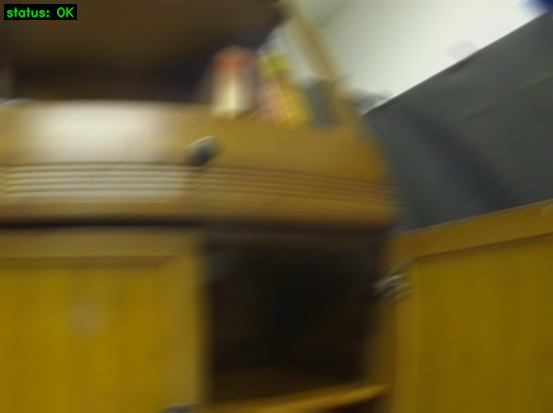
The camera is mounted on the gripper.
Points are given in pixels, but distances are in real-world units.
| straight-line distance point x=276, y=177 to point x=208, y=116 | 4.4 inches. |
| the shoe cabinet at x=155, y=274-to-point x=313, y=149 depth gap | 6.6 inches. |
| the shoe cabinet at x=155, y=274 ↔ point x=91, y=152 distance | 6.2 inches. |
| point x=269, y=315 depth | 30.4 inches. |
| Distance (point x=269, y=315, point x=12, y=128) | 24.4 inches. |
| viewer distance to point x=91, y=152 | 14.1 inches. |
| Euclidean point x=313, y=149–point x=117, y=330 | 14.2 inches. |
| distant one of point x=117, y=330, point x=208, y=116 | Point x=208, y=116. |
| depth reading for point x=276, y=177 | 18.7 inches. |
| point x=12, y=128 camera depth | 12.8 inches. |
